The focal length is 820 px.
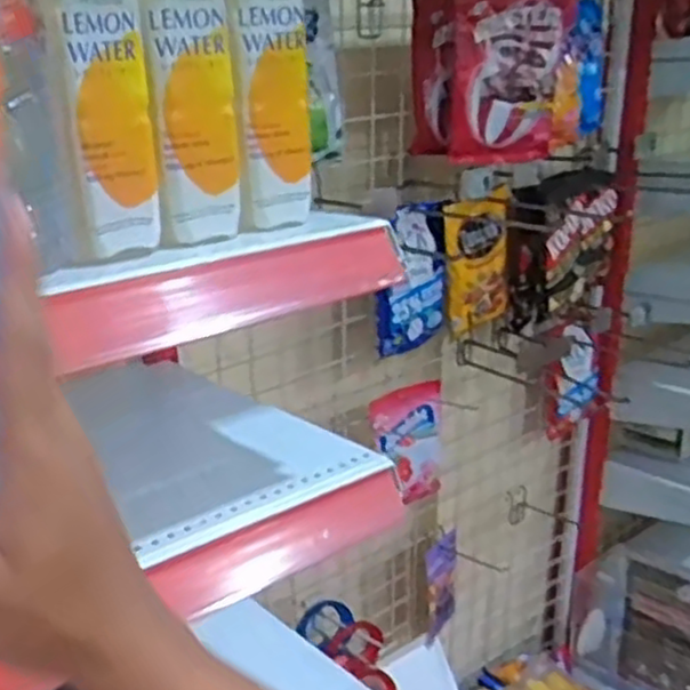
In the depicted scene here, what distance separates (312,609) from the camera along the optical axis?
1.180 metres

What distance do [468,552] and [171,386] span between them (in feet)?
2.457

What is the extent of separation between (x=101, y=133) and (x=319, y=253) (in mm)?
162

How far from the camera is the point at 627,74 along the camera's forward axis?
138.0cm

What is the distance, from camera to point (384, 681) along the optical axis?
3.924 feet

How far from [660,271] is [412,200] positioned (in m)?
0.546

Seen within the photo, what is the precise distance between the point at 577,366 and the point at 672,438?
23.0 cm

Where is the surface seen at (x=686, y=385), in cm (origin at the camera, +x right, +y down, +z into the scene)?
(54.9, 7.0, 141.5)

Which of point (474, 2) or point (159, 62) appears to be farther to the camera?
point (474, 2)

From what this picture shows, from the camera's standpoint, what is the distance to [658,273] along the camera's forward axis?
1.449 metres

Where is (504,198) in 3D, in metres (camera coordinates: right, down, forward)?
(0.207, -0.193, 1.147)

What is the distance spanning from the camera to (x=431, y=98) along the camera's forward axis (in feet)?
3.527

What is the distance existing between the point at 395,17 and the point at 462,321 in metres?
0.402

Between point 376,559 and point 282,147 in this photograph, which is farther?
point 376,559

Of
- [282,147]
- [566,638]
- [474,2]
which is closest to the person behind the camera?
[282,147]

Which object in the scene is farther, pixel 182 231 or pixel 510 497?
pixel 510 497

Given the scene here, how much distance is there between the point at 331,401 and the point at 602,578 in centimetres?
73.7

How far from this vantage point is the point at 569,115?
1160 mm

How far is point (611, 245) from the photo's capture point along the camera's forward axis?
1.385 metres

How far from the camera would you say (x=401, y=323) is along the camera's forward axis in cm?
111.5

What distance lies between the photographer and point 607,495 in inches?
61.66

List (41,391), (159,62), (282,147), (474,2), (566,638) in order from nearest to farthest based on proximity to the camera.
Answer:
(41,391)
(159,62)
(282,147)
(474,2)
(566,638)

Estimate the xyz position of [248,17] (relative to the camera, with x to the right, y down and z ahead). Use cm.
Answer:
(-6.1, -20.0, 51.7)
